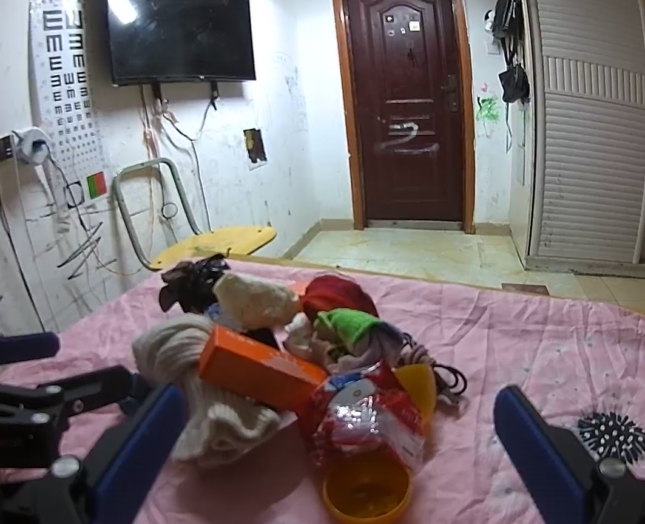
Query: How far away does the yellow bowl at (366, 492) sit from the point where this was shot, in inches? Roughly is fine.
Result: 6 in
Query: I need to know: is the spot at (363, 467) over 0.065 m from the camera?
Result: Yes
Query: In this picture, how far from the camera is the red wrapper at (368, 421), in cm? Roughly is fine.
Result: 16 cm
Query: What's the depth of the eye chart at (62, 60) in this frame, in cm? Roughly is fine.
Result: 79 cm
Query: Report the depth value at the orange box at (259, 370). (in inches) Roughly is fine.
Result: 7 in
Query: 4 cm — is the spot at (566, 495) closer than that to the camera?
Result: No
